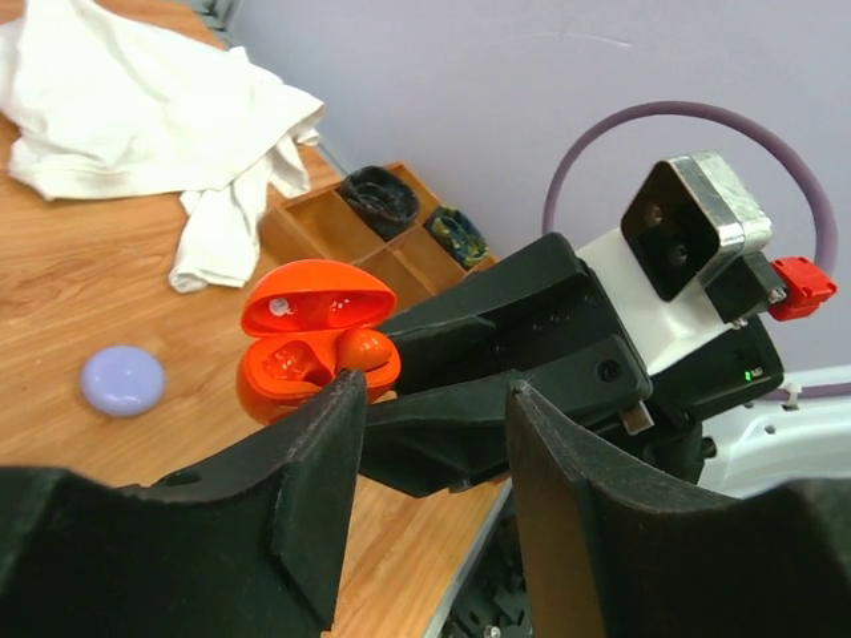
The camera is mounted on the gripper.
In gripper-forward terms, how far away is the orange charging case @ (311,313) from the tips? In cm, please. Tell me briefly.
1.8 cm more.
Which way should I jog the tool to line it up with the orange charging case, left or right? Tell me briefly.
Easy: left.
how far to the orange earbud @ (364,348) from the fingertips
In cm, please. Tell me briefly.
The gap is 2.3 cm.
